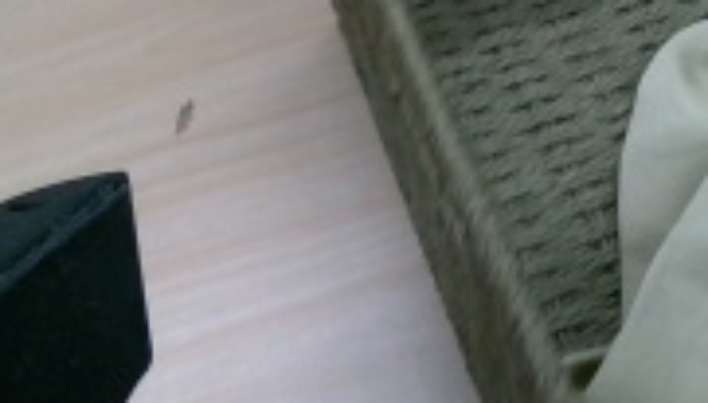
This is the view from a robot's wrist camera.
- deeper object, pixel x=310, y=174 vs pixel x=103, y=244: pixel x=310, y=174
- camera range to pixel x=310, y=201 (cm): 30
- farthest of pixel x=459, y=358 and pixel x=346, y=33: pixel x=346, y=33
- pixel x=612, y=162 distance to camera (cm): 28
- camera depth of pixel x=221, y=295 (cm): 29
